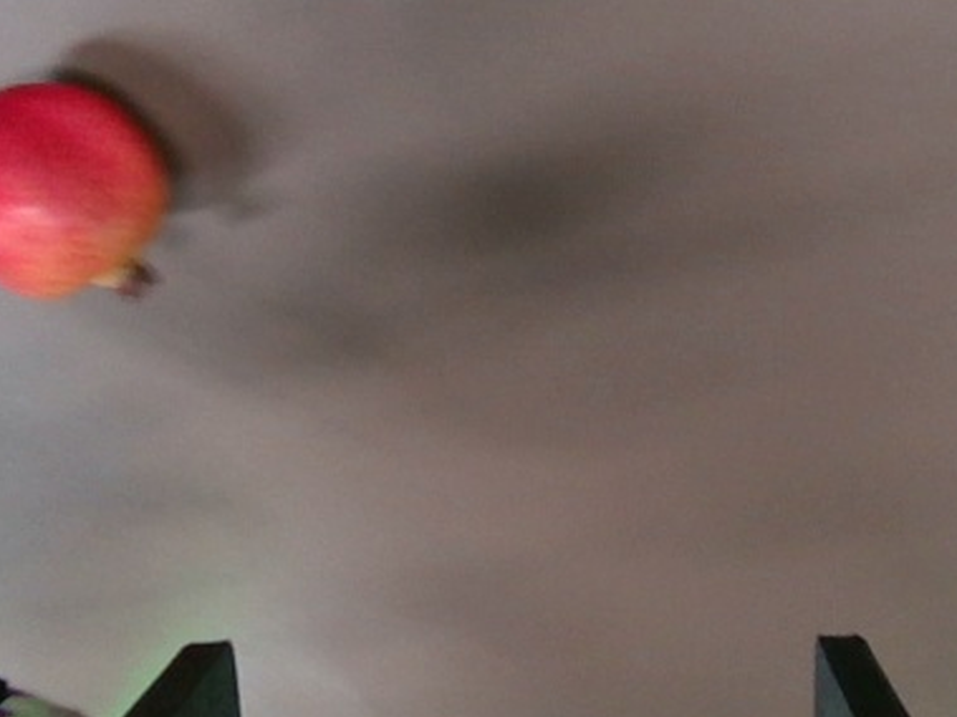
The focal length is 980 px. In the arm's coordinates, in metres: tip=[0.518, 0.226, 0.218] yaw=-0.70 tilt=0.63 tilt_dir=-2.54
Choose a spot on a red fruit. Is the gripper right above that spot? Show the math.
Red fruit: at (49, 188)
Spot straight below the gripper: (671, 60)
Gap right in the picture: about -0.204 m
Gap up in the picture: about -0.034 m
Picture right, in the arm's axes = (cos(yaw), sin(yaw)) = (cos(-0.70), sin(-0.70)) = (0.765, -0.644)
Picture up, in the arm's axes = (-sin(yaw), cos(yaw)) = (0.644, 0.765)
Move = gap right * picture right + gap up * picture up = -0.204 * (0.765, -0.644) + (-0.034) * (0.644, 0.765) = (-0.178, 0.105) m
New position = tip + move = (0.518, 0.226) + (-0.178, 0.105) = (0.340, 0.331) m
Distance to move = sqrt((-0.178)^2 + 0.105^2) = 0.207 m
Lined up (within 0.02 m)? 0.207 >= 0.02, so no
